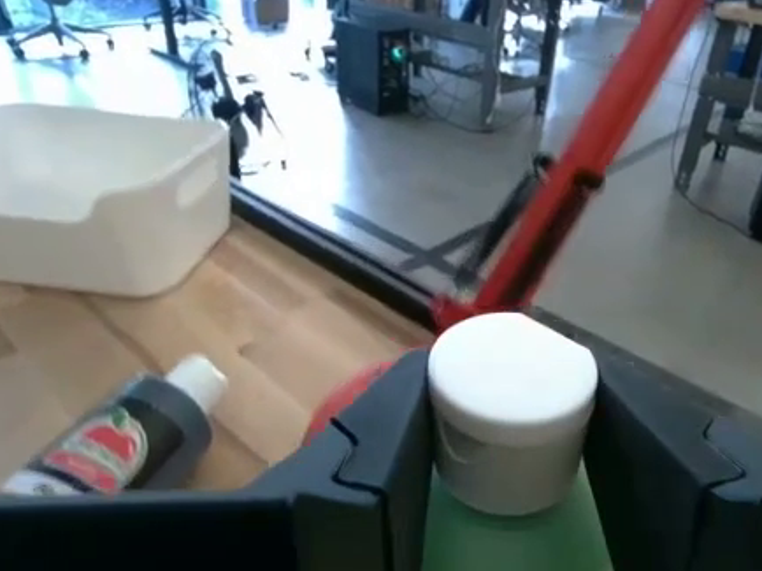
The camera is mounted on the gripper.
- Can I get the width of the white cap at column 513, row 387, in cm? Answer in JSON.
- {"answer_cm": 2.3}
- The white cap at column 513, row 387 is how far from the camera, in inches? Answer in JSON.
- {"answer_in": 3.4}
